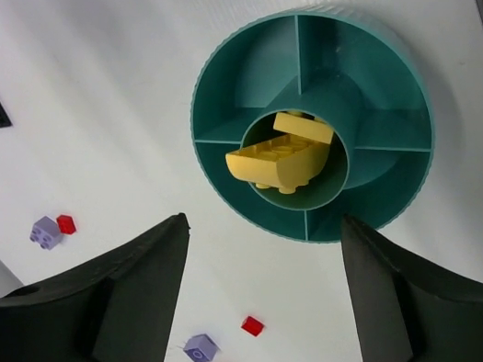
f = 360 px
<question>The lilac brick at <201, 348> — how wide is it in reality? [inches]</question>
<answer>1.7 in wide.</answer>
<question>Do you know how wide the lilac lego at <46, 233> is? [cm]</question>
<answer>roughly 3.7 cm</answer>
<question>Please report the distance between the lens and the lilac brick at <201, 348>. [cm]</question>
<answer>About 49.0 cm.</answer>
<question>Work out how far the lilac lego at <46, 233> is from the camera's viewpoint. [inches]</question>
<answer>I'd say 18.2 in.</answer>
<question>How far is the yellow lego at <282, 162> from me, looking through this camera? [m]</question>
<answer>The yellow lego at <282, 162> sits about 0.179 m away.</answer>
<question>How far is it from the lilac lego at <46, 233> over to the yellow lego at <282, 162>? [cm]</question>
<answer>Estimated: 42.2 cm.</answer>
